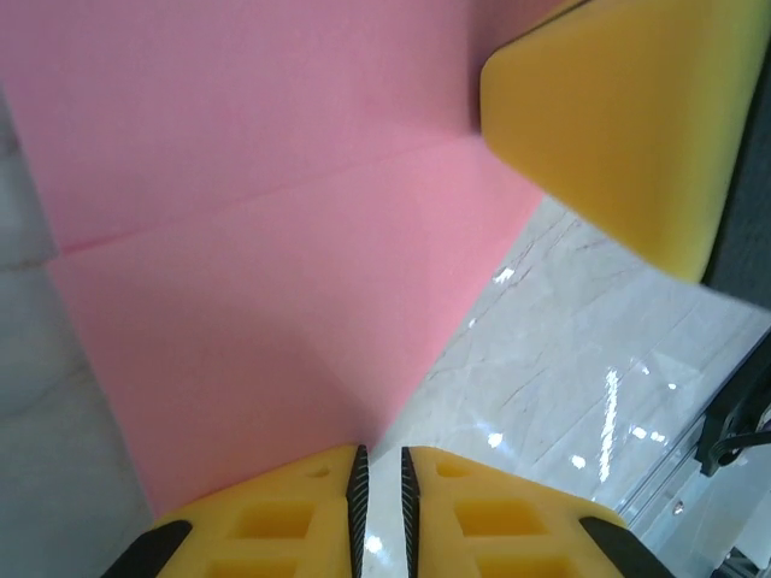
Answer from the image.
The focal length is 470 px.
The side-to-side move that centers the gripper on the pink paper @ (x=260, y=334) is 0.018 meters to the left.
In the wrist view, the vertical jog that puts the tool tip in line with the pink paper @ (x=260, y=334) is 0.037 meters up.
